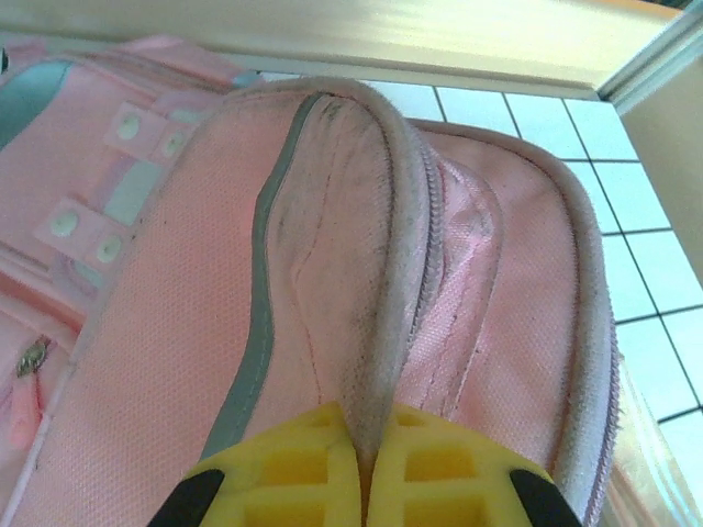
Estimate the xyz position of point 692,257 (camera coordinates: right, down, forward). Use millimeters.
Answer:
(448, -11, 562)

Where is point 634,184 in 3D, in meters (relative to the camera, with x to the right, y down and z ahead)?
(0.367, -0.104, 0.554)

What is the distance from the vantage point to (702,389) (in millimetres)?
459

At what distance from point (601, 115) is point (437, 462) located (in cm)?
65.6

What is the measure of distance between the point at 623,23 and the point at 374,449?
25.63 inches

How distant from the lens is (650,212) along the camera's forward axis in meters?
0.544

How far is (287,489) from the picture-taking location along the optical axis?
0.060 meters

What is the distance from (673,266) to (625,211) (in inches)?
3.41

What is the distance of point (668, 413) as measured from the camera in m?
0.431

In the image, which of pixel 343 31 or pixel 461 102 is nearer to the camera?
pixel 343 31

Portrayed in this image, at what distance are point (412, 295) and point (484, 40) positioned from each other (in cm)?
51.1

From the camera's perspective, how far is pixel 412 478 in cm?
7.2

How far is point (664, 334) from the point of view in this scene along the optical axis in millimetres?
471

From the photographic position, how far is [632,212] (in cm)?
53.1

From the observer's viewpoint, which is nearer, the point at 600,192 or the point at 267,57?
the point at 267,57

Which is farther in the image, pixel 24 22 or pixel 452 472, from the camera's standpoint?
pixel 24 22

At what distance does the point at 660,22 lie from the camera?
0.542m

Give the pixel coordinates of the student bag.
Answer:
(165,362)
